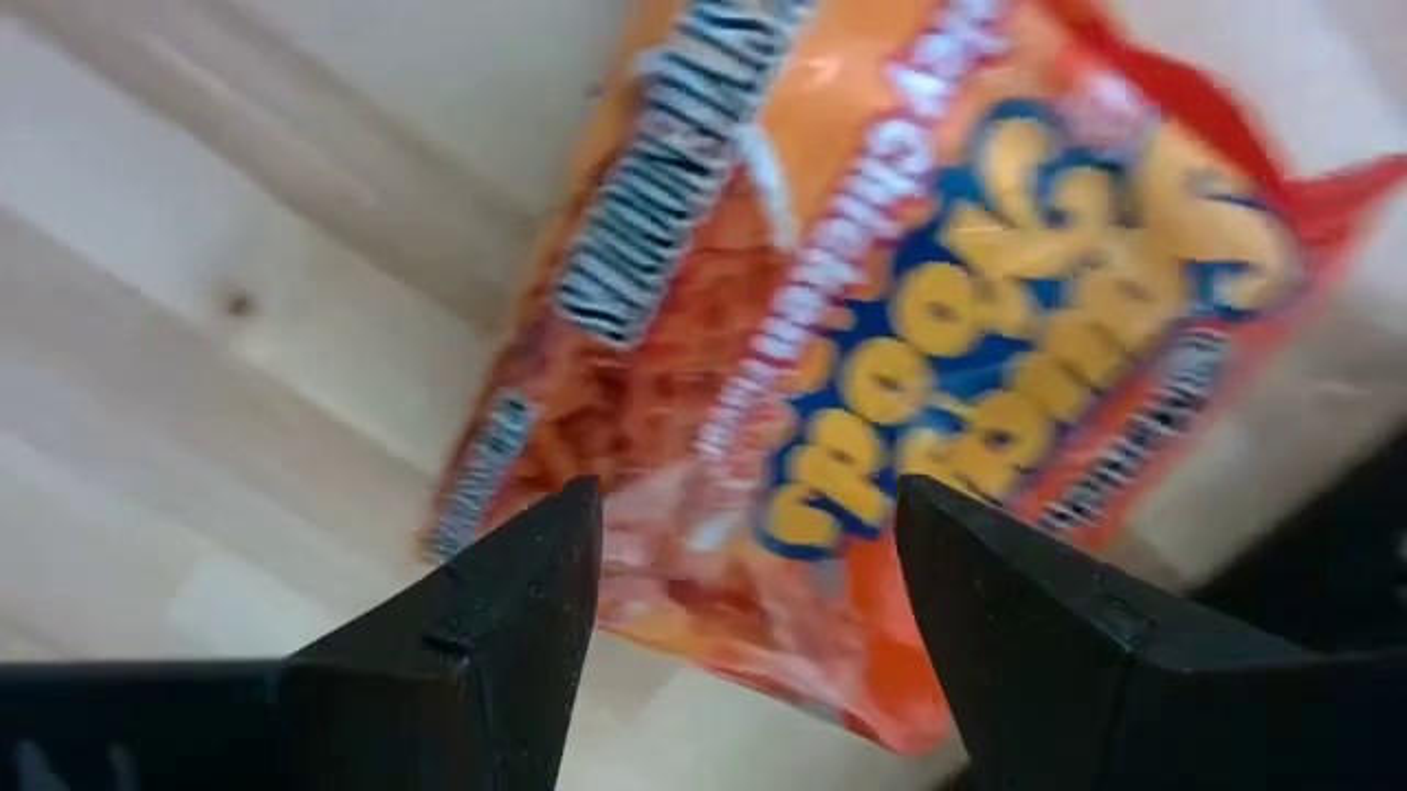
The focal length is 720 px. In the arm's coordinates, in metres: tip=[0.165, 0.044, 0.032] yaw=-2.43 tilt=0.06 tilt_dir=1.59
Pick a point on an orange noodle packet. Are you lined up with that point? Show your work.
Orange noodle packet: pixel (939, 249)
Going straight down, the gripper lands at: (765, 514)
Gap right in the picture ≈ 0.023 m
Gap up in the picture ≈ 0.040 m
Picture right, in the arm's axes = (cos(yaw), sin(yaw)) = (cos(-2.43), sin(-2.43)) = (-0.757, -0.653)
Picture up, in the arm's axes = (-sin(yaw), cos(yaw)) = (0.653, -0.757)
Move = gap right × picture right + gap up × picture up = 0.023 × (-0.757, -0.653) + 0.040 × (0.653, -0.757) = (0.009, -0.045) m
Goal = tip + move = (0.165, 0.044) + (0.009, -0.045) = (0.174, -0.001) m
Length of the move = √(0.009² + (-0.045)²) = 0.046 m
Lined up (within 0.02 m)? 0.046 ≥ 0.02, so no
